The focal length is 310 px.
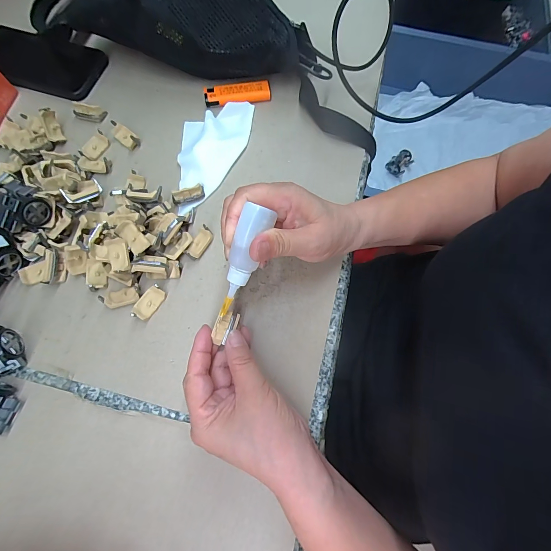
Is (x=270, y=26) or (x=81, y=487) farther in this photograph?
(x=270, y=26)

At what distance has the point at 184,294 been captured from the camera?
301mm

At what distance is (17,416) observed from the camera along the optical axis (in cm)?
26.5

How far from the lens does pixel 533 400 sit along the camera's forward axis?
0.481 feet

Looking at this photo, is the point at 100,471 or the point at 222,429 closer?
the point at 222,429

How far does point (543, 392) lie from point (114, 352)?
1.010 ft

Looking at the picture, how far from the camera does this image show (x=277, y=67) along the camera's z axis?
1.179 ft

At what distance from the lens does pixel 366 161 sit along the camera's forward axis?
353 millimetres

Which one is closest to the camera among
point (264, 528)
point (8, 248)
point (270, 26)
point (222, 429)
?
point (222, 429)

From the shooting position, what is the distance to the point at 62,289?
0.991ft

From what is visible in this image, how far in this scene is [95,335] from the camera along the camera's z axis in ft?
0.944

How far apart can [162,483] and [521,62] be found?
939mm

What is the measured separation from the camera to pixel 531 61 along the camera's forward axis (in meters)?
0.629

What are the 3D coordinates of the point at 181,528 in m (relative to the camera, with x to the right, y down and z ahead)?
(-0.074, 0.200, 0.241)

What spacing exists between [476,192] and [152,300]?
1.071 ft

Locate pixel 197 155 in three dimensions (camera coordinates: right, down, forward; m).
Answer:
(-0.087, -0.133, 0.340)

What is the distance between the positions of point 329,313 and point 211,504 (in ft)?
0.612

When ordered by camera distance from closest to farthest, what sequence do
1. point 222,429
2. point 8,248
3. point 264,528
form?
point 222,429 < point 264,528 < point 8,248

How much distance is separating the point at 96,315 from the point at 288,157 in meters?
0.264

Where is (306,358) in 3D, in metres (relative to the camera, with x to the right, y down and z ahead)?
(0.029, 0.077, 0.281)

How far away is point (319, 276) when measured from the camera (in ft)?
1.009

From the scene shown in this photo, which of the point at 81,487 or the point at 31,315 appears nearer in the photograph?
the point at 81,487

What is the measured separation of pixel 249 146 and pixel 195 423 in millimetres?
293
